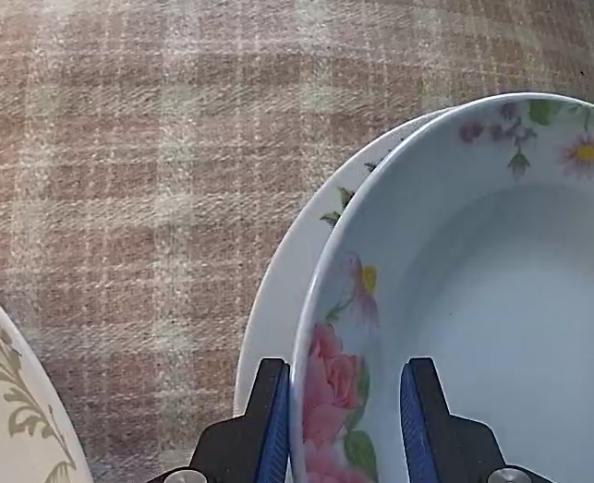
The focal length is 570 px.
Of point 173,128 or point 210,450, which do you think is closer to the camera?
point 210,450

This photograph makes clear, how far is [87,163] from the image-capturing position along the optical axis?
0.171 meters

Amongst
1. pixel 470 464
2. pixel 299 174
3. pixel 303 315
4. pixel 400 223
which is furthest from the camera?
pixel 299 174

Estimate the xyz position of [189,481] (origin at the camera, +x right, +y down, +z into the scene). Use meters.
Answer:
(-0.017, 0.036, 0.079)

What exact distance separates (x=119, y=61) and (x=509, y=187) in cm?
13.2

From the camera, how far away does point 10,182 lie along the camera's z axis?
0.163 metres

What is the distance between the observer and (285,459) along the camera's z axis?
103mm

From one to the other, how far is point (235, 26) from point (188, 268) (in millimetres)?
89

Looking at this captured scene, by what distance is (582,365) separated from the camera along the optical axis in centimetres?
16.1

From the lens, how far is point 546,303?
162mm

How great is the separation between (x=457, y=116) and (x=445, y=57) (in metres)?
0.082

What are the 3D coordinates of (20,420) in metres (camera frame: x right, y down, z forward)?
(-0.075, 0.048, 0.136)

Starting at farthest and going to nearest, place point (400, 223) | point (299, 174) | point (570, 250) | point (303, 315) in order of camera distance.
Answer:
point (299, 174)
point (570, 250)
point (400, 223)
point (303, 315)

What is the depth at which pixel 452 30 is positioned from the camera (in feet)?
0.707

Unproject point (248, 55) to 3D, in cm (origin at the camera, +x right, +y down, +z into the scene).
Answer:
(-1.8, -6.5, 19.2)

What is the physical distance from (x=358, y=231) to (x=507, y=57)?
137 mm

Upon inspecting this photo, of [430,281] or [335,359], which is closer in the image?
[335,359]

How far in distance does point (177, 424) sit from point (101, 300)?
0.139 ft

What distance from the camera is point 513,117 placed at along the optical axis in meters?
0.150

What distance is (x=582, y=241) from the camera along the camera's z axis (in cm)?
16.7

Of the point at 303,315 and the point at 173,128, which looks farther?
the point at 173,128

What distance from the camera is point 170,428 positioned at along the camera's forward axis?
0.156 metres
